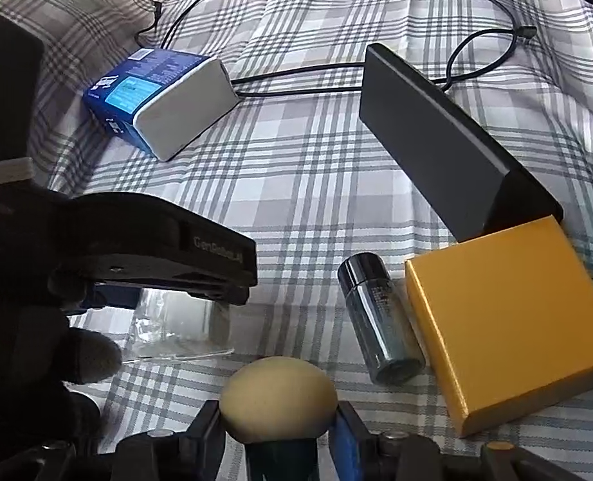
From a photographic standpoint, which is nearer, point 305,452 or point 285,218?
point 305,452

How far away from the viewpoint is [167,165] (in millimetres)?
411

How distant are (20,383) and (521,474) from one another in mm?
142

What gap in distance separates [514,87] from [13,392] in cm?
38.1

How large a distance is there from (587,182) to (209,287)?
0.25 metres

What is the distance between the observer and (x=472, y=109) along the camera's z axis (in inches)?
13.27

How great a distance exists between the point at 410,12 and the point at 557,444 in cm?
43.3

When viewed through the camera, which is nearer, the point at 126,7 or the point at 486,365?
the point at 486,365

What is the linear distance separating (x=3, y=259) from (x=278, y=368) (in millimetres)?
79

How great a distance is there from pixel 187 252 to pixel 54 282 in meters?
0.04

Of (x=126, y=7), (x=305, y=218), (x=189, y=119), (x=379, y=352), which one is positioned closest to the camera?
(x=379, y=352)

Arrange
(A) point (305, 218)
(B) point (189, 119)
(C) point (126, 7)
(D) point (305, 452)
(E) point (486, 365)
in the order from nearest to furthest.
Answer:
(D) point (305, 452) < (E) point (486, 365) < (A) point (305, 218) < (B) point (189, 119) < (C) point (126, 7)

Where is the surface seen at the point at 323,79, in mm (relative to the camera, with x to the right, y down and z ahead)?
(25, -146, 418)

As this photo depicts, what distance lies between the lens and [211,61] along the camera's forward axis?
0.40 metres

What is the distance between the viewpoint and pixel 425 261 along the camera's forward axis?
0.22 metres

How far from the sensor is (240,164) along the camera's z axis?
373 mm

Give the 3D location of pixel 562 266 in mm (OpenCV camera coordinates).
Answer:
(124, 9, 200)

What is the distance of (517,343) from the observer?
184 millimetres

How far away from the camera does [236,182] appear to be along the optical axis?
0.36 m

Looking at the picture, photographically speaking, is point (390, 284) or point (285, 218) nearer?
point (390, 284)

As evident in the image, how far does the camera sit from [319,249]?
0.962 ft

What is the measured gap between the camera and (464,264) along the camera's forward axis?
21.5cm

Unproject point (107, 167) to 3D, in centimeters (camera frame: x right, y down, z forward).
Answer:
(-18.7, -7.7, 45.4)
